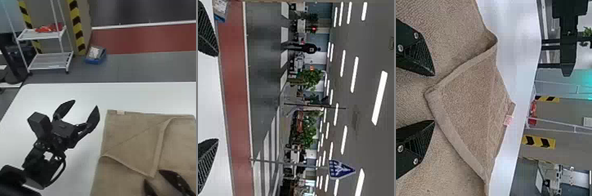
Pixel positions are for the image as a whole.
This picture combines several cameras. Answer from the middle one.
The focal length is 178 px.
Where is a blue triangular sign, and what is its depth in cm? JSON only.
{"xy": [340, 169], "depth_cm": 319.9}
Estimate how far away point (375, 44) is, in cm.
446.0
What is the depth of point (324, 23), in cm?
1234.0
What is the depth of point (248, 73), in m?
3.224
